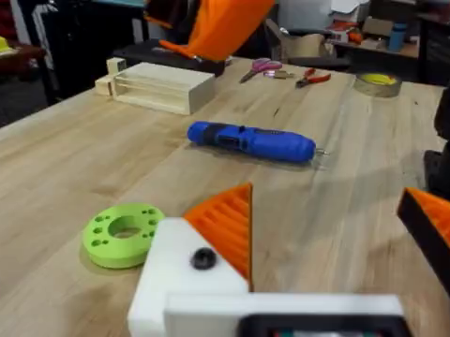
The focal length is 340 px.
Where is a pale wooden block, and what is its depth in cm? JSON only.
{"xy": [164, 86], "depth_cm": 67.7}
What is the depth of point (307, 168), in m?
0.521
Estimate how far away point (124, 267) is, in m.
0.346
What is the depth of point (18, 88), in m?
2.993
